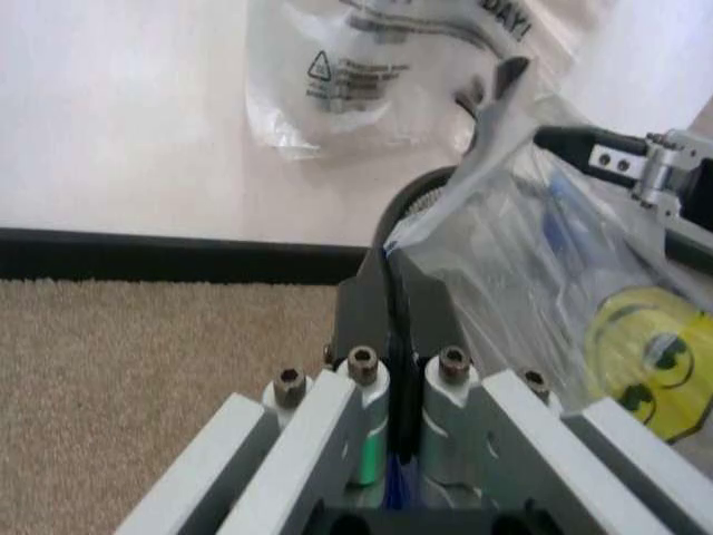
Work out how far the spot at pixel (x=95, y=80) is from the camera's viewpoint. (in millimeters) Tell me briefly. The spot at pixel (x=95, y=80) sits about 295 millimeters away.
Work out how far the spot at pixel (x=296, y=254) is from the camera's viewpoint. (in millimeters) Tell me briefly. The spot at pixel (x=296, y=254) sits about 458 millimeters away.
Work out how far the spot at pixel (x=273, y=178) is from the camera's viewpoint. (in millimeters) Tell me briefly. The spot at pixel (x=273, y=178) sits about 393 millimeters away.
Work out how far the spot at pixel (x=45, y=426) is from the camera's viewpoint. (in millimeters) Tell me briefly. The spot at pixel (x=45, y=426) sits about 312 millimeters away.
